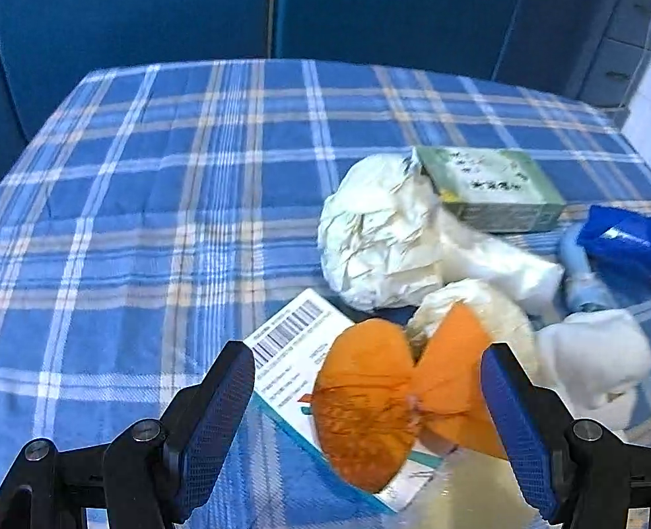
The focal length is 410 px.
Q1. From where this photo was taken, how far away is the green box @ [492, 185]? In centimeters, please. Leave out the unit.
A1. 21.1

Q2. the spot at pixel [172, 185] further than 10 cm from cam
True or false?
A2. true

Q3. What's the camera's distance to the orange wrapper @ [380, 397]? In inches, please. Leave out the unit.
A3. 4.8

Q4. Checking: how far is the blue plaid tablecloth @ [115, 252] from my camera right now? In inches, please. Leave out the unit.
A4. 8.1

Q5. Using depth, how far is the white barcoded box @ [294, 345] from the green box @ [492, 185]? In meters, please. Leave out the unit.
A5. 0.140

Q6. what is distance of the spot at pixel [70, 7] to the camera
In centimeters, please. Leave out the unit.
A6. 34.6

